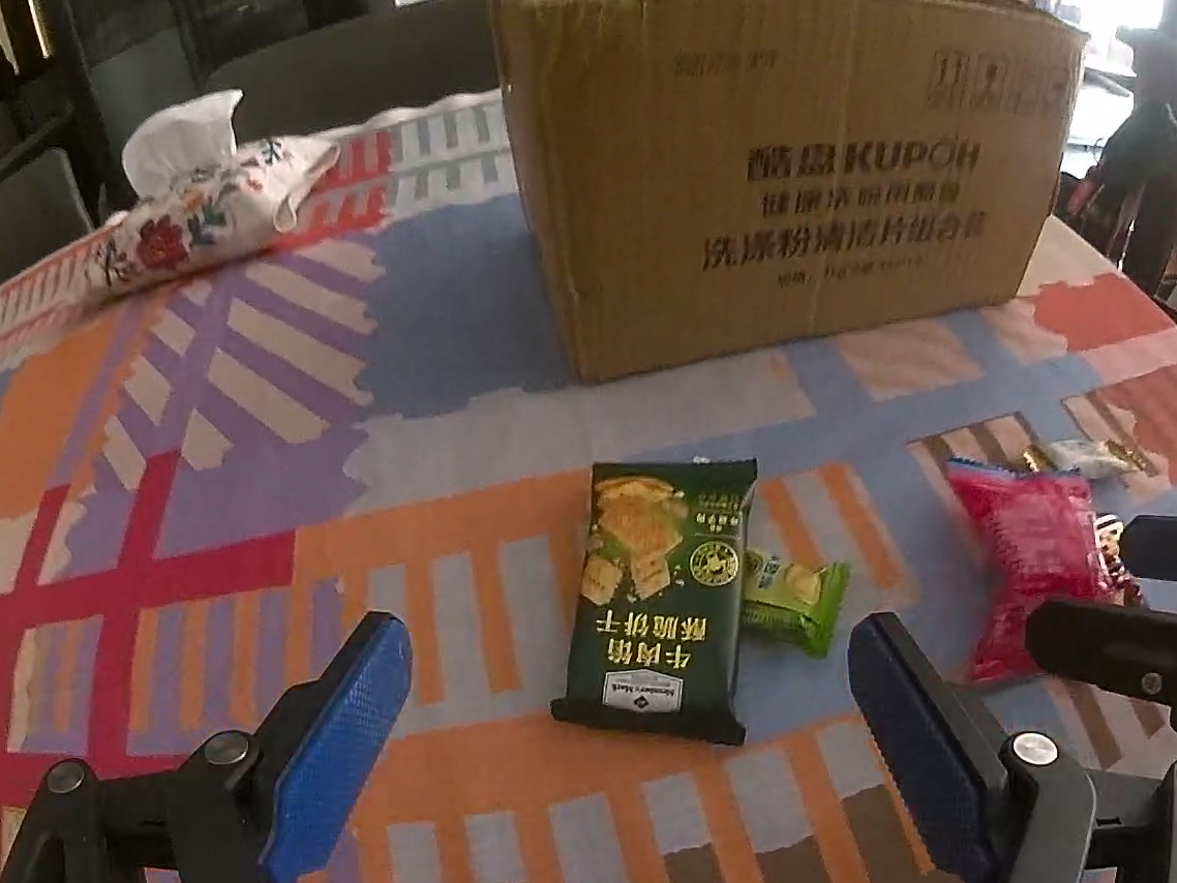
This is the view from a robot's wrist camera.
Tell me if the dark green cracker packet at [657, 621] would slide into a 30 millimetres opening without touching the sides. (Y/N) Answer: N
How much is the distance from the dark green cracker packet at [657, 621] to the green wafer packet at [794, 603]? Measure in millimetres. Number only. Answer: 40
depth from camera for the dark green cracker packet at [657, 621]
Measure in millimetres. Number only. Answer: 171
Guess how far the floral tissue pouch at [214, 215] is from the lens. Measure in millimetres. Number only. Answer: 339
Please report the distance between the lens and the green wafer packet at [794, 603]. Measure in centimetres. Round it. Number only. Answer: 17
